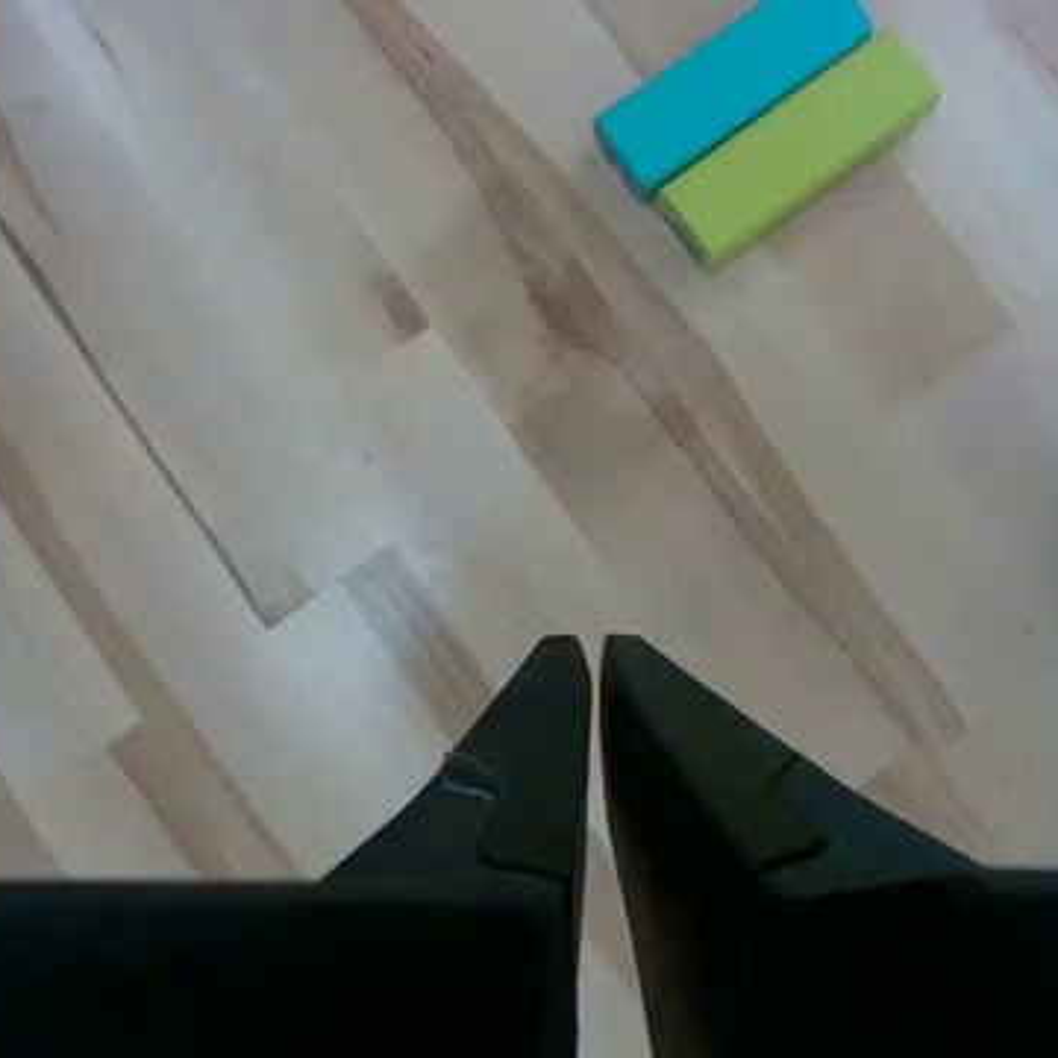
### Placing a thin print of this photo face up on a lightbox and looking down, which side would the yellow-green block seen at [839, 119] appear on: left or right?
right

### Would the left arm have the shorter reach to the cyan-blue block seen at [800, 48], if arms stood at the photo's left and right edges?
no

